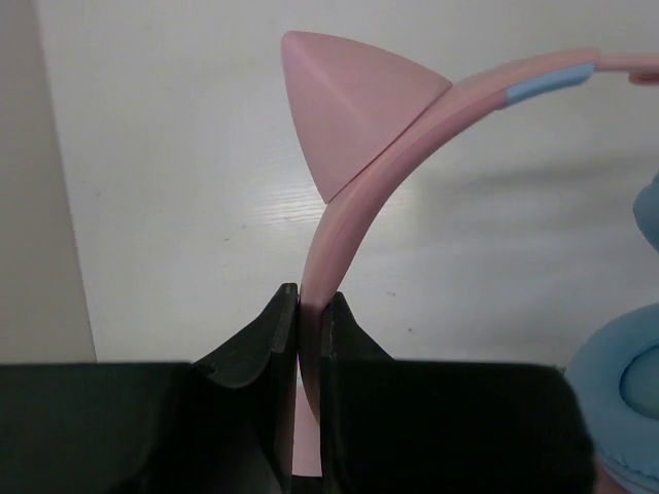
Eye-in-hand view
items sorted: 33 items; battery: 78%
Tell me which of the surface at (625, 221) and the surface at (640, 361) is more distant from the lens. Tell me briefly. I think the surface at (625, 221).
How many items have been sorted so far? 33 items
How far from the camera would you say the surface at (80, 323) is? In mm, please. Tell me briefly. Around 500 millimetres.
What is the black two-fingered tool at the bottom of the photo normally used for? Gripping and picking up objects
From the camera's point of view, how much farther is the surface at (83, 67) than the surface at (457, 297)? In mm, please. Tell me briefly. by 95 millimetres
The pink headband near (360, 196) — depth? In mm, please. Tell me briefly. It's about 108 millimetres away.
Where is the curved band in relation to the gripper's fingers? The curved band is held between the gripper's two fingers.
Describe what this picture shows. A black gripper is closed around a pink curved band with a pointed cat-ear shape and light blue parts, above a shiny white surface.
